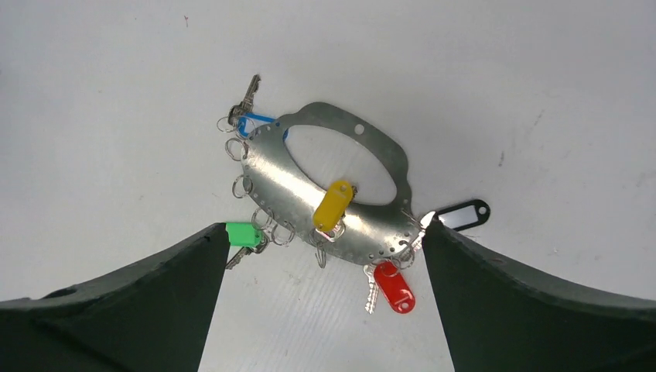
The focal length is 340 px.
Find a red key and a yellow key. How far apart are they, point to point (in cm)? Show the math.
Red key: pixel (388, 277), depth ≈ 29.3 cm
Yellow key: pixel (338, 198), depth ≈ 29.8 cm
Difference in the image plane ≈ 8.2 cm
Depth difference = 29.8 − 29.3 = 0.5 cm
Distance = √(difference in the image plane² + depth difference²) = √(8.2² + 0.5²) = 8.2 cm
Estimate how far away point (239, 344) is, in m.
0.33
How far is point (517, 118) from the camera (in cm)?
27.2
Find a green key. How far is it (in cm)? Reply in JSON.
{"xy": [244, 236], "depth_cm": 32.0}
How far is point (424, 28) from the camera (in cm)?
28.4
